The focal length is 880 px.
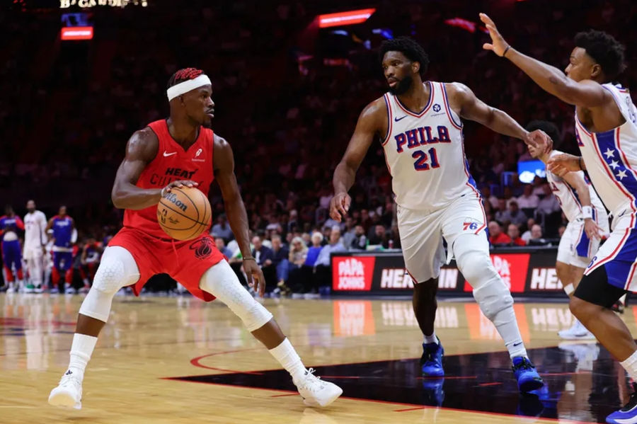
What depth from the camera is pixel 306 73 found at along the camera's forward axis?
31.4m

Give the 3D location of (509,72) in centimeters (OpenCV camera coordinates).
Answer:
(554, -405, 2564)

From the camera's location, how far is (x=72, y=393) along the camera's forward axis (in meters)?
5.05

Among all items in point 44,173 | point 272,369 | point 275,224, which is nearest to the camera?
point 272,369

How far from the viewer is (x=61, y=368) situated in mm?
7469

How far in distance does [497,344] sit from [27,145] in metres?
25.3

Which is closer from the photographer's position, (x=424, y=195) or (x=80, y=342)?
(x=80, y=342)

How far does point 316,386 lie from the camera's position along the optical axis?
5.43 m

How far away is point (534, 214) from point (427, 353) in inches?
486

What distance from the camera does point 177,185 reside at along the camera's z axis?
5074 millimetres

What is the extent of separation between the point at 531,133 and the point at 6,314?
1066 centimetres

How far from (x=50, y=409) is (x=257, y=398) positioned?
130 cm

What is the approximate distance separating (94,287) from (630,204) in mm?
3198

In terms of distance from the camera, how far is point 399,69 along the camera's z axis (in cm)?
666

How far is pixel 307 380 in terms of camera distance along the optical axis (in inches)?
216

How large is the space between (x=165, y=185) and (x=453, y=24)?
75.7ft

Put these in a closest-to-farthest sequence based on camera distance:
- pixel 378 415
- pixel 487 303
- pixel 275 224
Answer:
pixel 378 415, pixel 487 303, pixel 275 224

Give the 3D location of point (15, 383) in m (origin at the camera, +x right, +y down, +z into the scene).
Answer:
(-2.25, 1.27, 6.55)

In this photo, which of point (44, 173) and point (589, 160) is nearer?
point (589, 160)

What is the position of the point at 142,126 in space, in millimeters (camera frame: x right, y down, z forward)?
(-6412, -3122, 32156)

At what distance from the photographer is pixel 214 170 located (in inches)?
237

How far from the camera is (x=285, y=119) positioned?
30.6 m
